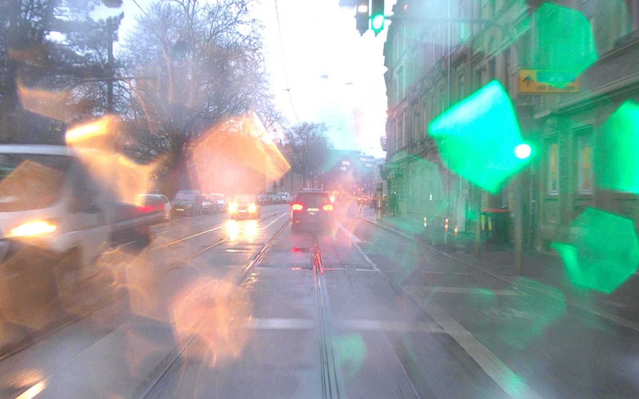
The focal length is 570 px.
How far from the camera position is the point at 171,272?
11206mm

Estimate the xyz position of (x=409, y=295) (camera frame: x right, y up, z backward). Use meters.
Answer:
(1.41, -1.43, -8.96)

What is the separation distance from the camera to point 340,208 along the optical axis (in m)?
23.9

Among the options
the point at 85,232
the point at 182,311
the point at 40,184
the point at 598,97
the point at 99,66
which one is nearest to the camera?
the point at 182,311

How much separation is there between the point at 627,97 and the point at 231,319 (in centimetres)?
988

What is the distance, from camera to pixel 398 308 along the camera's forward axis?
8.02 meters

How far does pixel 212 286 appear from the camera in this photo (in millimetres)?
9622

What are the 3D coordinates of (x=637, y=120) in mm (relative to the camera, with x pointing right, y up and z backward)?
(6723, 1590, -11959)

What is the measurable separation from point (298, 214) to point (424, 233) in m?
6.89

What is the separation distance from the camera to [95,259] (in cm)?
856

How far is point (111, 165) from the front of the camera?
924cm

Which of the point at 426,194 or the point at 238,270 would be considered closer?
the point at 238,270

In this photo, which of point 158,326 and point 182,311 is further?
point 182,311

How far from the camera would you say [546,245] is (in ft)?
54.7

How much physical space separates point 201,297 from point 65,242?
2027 mm

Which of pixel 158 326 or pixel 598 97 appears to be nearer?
pixel 158 326

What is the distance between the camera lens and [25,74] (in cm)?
3151

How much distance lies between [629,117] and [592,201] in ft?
5.90

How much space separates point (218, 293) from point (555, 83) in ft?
25.4

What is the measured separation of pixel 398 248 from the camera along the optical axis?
1748 cm

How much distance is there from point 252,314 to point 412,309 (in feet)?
7.36

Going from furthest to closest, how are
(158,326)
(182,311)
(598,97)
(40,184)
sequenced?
1. (598,97)
2. (40,184)
3. (182,311)
4. (158,326)

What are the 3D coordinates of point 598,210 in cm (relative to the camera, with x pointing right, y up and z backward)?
(670, -24, -1362)
